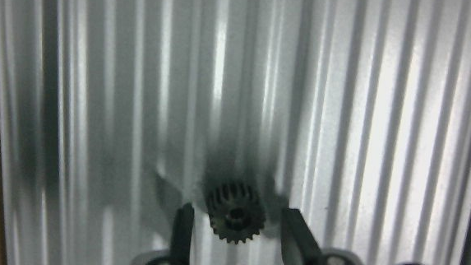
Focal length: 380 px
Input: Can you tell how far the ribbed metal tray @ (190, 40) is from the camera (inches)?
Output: Approximately 5.6 in
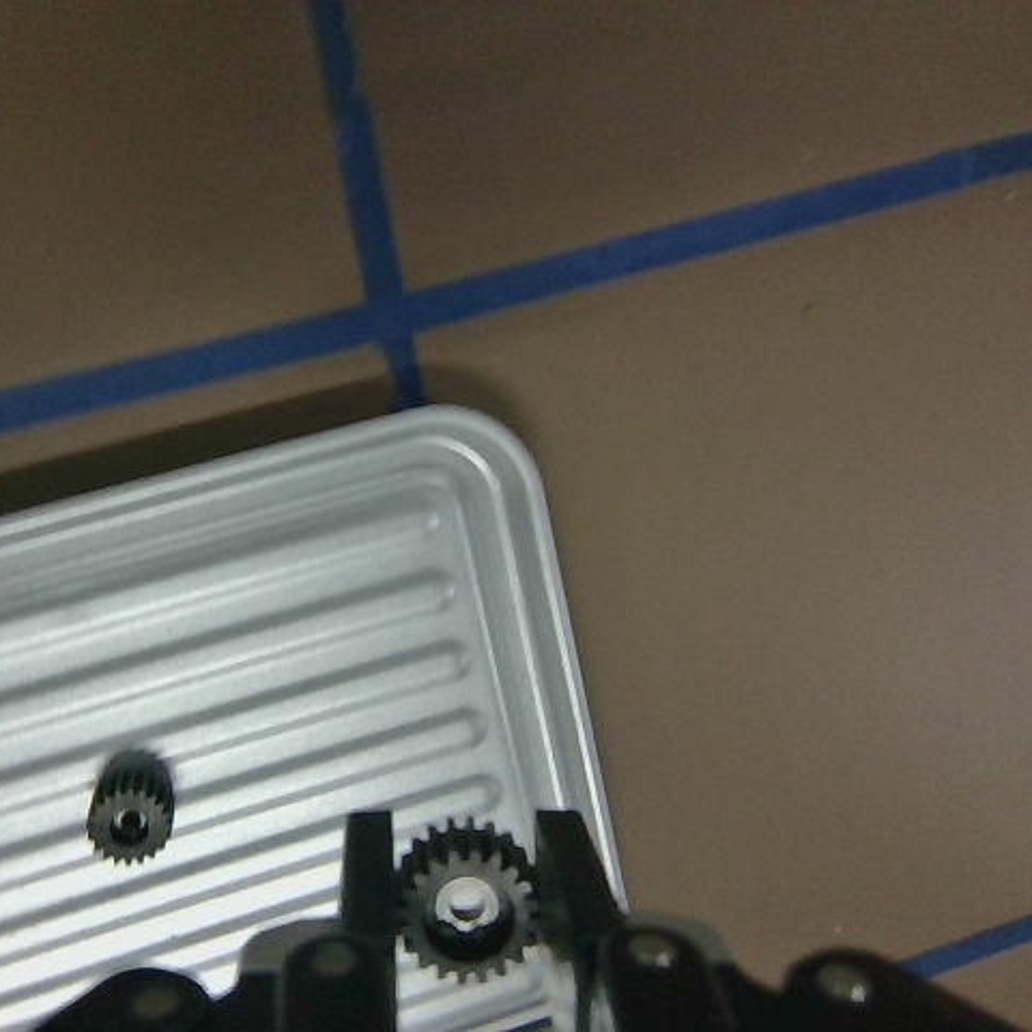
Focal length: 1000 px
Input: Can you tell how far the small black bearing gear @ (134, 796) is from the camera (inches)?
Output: Approximately 10.0 in
